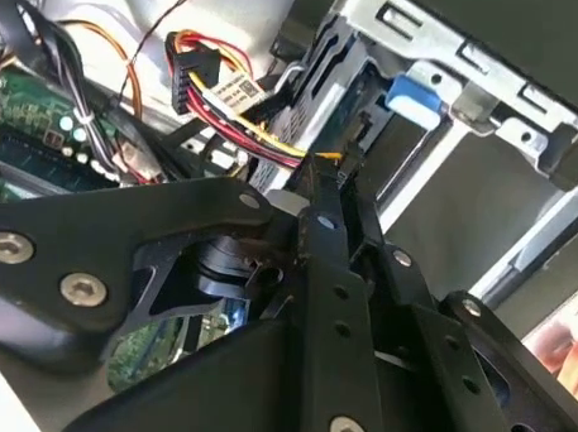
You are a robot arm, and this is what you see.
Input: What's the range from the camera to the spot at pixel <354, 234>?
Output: 5.4 in
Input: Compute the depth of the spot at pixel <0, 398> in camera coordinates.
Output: 2.5 in
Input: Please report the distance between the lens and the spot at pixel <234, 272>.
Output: 4.4 in
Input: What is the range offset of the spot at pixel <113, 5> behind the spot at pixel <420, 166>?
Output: 4.7 in
